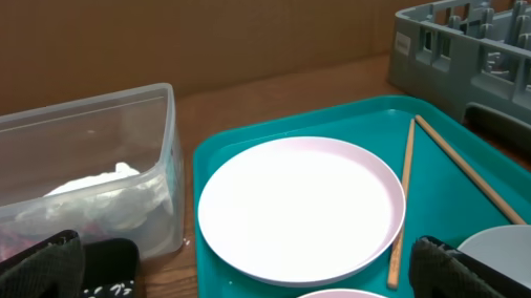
### Looking at the small pinkish-white round plate near (302, 203), how wide is it in cm? Roughly is fine. Leave out the unit.
18

